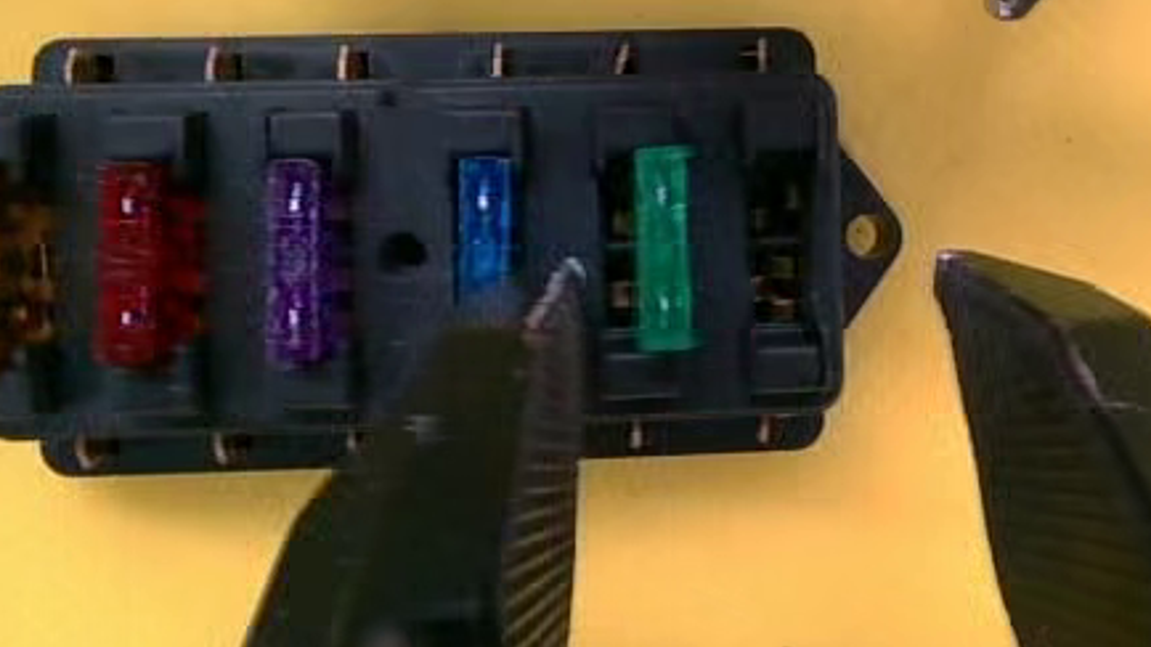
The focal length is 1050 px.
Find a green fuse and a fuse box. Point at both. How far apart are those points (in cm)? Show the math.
Green fuse: pixel (661, 168), depth ≈ 11.2 cm
Fuse box: pixel (202, 247), depth ≈ 11.3 cm
Gap in the image plane ≈ 5.0 cm
Depth gap = 11.3 - 11.2 = 0.1 cm
Straight-line distance = √(gap in the image plane² + depth gap²) = √(5.0² + 0.1²) = 5.0 cm
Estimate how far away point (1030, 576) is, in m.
0.080
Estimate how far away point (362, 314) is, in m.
0.113
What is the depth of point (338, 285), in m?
0.111
